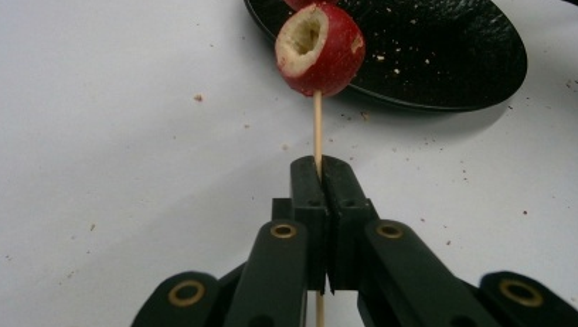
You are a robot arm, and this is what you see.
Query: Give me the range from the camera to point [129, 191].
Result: Looks like 13.4 cm.
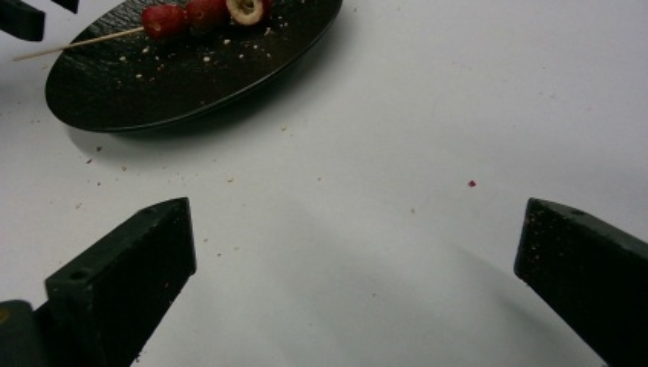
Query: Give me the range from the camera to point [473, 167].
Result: Looks like 13.8 cm.
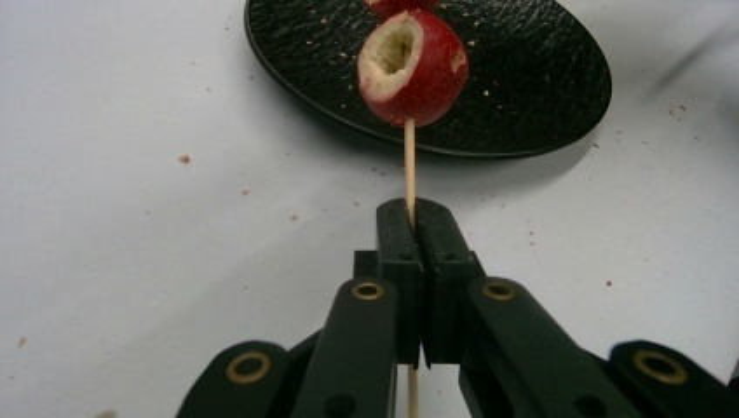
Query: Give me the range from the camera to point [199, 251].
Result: Looks like 14.1 cm.
